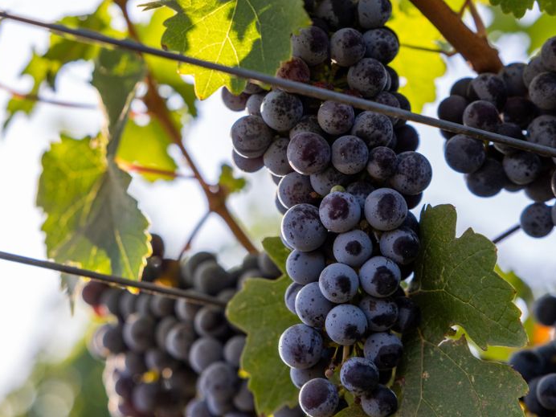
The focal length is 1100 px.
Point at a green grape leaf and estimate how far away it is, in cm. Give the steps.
Position in the image: (90, 210)
Opposite edges: (58, 144), (127, 277)
Apparent span = sqrt((127 - 58)**2 + (277 - 144)**2) = 150 px
Real span ~ 6.1 cm
Depth = focal length * real span / apparent span = 1100 * 6.1 / 150 = 44.7 cm
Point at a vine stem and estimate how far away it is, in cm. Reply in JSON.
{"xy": [438, 11], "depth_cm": 37.6}
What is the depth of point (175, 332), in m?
0.46
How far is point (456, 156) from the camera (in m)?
0.37
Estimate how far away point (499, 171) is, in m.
0.37
